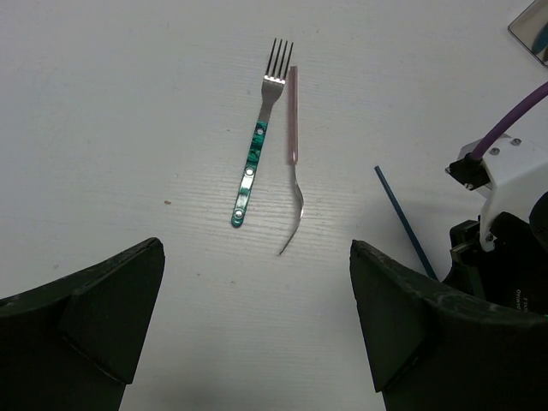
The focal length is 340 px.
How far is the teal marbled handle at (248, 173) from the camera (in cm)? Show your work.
Real size ~ 11.6 cm
Edge pixels: (235, 227), (262, 122)
Size in pixels = sqrt((262 - 235)**2 + (227 - 122)**2) = 108 px
Distance = focal length * real size / size in pixels = 340 * 11.6 / 108 = 36.5 cm
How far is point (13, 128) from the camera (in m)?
0.344
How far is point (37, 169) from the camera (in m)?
0.338
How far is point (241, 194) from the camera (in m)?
0.344
